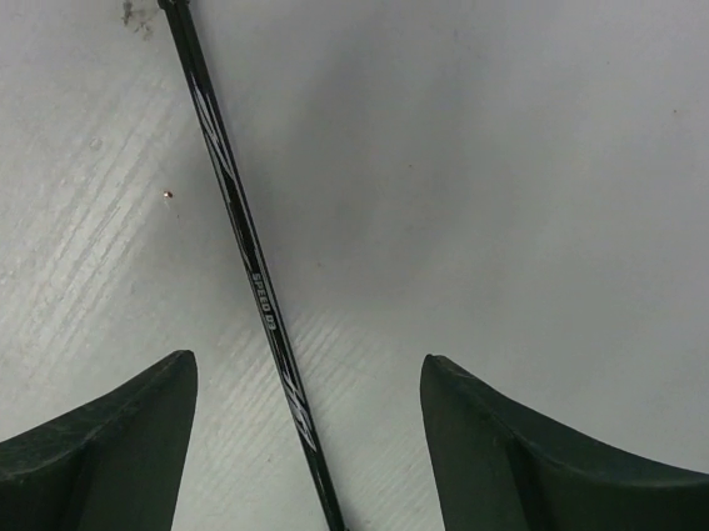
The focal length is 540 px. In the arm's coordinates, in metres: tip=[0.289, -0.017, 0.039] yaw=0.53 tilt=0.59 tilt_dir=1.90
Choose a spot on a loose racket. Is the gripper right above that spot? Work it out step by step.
Loose racket: pixel (248, 263)
Going straight down, the gripper lands at: (292, 318)
Offset right in the image ≈ -0.015 m
Offset up in the image ≈ 0.020 m
Image right, in the arm's axes = (cos(yaw), sin(yaw)) = (cos(0.53), sin(0.53)) = (0.863, 0.506)
Image up, in the arm's axes = (-sin(yaw), cos(yaw)) = (-0.506, 0.863)
Move = offset right × image right + offset up × image up = -0.015 × (0.863, 0.506) + 0.020 × (-0.506, 0.863) = (-0.023, 0.010) m
New position = tip + move = (0.289, -0.017) + (-0.023, 0.010) = (0.266, -0.007) m
Length of the move = √((-0.023)² + 0.010²) = 0.025 m
Lined up (within 0.02 m)? 0.025 ≥ 0.02, so no
